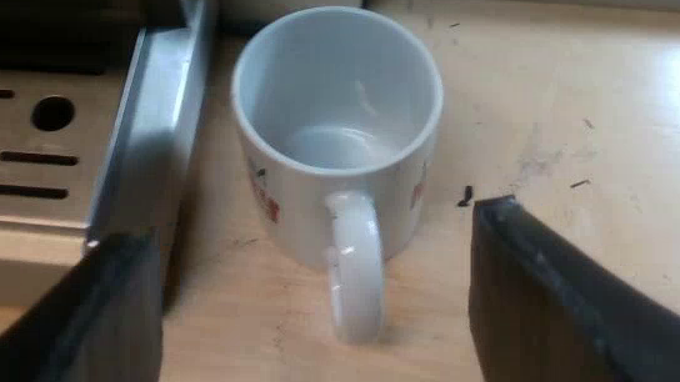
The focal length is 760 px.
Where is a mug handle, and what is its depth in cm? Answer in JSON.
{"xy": [356, 255], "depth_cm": 26.7}
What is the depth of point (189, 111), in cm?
35.8
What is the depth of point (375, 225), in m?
0.273
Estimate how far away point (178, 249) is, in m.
0.359
